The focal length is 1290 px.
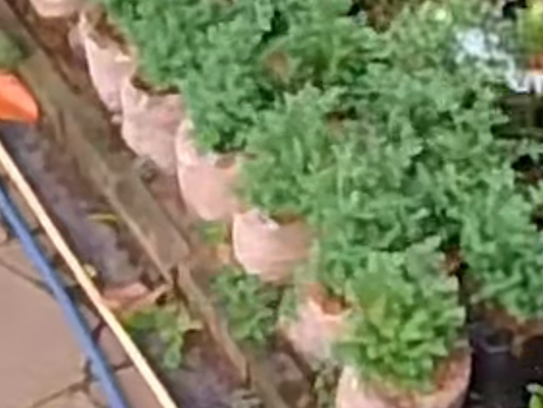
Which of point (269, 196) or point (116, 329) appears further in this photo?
point (116, 329)

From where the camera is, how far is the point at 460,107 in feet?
5.227

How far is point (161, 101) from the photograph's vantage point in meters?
1.866

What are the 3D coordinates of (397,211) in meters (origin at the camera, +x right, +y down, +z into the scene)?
(0.149, 0.009, 1.525)

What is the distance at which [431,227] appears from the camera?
1.542 m

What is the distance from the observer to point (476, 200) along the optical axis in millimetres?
1540

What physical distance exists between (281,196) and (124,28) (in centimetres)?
41.7

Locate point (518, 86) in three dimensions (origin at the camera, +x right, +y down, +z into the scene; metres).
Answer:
(0.306, -0.146, 1.584)

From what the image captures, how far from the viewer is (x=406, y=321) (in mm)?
1483

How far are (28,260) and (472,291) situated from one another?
2.235ft

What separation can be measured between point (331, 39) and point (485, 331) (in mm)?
457

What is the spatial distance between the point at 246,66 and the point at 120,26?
257 mm

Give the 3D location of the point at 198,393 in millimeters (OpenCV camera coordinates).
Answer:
(-99, 255, 1757)

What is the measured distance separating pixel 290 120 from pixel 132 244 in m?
0.401

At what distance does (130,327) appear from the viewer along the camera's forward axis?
1.825m

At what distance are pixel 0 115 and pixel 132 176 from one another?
13.33 inches

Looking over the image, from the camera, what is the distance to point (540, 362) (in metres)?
1.564

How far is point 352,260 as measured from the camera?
151.4 cm

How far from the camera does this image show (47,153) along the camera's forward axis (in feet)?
6.698
